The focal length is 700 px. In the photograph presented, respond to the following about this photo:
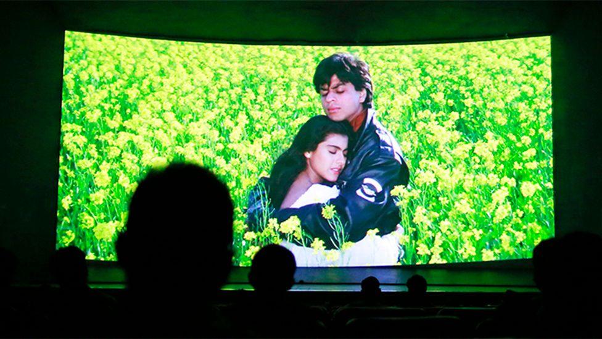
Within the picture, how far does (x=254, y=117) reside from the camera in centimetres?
771

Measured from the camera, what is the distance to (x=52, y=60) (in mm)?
7352

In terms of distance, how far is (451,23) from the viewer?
7.36 metres

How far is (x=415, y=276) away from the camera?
3.97 metres

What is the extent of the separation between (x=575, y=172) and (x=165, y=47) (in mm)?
4549

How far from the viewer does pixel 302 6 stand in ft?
22.6

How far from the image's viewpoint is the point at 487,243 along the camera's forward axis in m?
7.55

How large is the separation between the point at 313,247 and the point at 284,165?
95cm

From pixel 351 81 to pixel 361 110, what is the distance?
0.34m

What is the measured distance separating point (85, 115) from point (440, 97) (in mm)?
3869

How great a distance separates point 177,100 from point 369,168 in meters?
2.22

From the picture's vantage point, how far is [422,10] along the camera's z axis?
700 cm

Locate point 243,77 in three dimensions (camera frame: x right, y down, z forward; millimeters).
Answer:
(-629, -1014, 7711)

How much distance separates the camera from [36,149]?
715 cm

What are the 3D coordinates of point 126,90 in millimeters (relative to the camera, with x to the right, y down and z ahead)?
(-1893, -855, 7566)

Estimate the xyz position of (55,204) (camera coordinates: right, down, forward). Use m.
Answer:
(-2.58, 0.37, 7.37)

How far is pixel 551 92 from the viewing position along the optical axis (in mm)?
7555

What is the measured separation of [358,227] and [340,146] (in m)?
0.92
